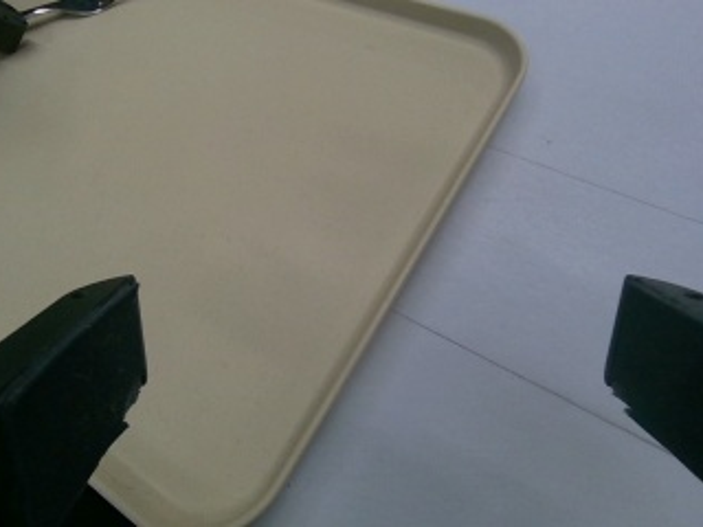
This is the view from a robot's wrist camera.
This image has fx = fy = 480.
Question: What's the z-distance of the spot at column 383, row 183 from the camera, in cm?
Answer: about 23cm

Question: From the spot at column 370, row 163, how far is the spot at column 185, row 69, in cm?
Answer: about 13cm

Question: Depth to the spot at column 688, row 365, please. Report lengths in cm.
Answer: about 8cm

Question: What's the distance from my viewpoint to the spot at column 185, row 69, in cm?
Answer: about 28cm

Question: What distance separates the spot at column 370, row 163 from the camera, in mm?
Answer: about 237mm

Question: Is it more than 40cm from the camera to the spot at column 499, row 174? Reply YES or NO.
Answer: NO

